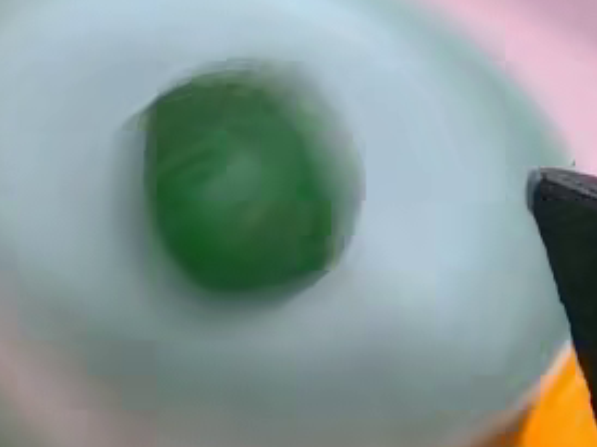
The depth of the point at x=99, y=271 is 21.6 centimeters.
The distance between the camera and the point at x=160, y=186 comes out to 21.3 centimeters.
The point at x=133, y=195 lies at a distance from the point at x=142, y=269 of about 2.6 centimeters.
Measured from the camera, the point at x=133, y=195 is 23.8 centimeters away.
